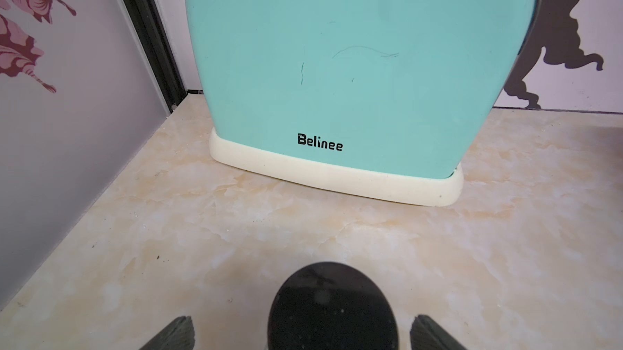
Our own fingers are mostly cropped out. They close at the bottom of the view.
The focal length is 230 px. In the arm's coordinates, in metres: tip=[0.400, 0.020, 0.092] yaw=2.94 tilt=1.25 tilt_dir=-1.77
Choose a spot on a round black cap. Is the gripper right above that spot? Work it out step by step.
Round black cap: pixel (331, 334)
Going straight down, the gripper lands at: (299, 330)
Gap right in the picture ≈ 0.011 m
Gap up in the picture ≈ -0.009 m
Picture right, in the arm's axes = (cos(yaw), sin(yaw)) = (cos(2.94), sin(2.94)) = (-0.980, 0.200)
Picture up, in the arm's axes = (-sin(yaw), cos(yaw)) = (-0.200, -0.980)
Move = gap right × picture right + gap up × picture up = 0.011 × (-0.980, 0.200) + (-0.009) × (-0.200, -0.980) = (-0.009, 0.011) m
Target = tip + move = (0.400, 0.020) + (-0.009, 0.011) = (0.391, 0.031) m
Length of the move = √((-0.009)² + 0.011²) = 0.014 m
Lined up (within 0.02 m)? 0.014 < 0.02, so yes
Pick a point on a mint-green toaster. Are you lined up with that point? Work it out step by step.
Mint-green toaster: pixel (342, 89)
Going straight down, the gripper lands at: (299, 330)
Gap right in the picture ≈ 0.033 m
Gap up in the picture ≈ 0.145 m
Picture right, in the arm's axes = (cos(yaw), sin(yaw)) = (cos(2.94), sin(2.94)) = (-0.980, 0.200)
Picture up, in the arm's axes = (-sin(yaw), cos(yaw)) = (-0.200, -0.980)
Move = gap right × picture right + gap up × picture up = 0.033 × (-0.980, 0.200) + 0.145 × (-0.200, -0.980) = (-0.061, -0.135) m
Target = tip + move = (0.400, 0.020) + (-0.061, -0.135) = (0.339, -0.115) m
Length of the move = √((-0.061)² + (-0.135)²) = 0.148 m
Lined up (within 0.02 m)? 0.148 ≥ 0.02, so no
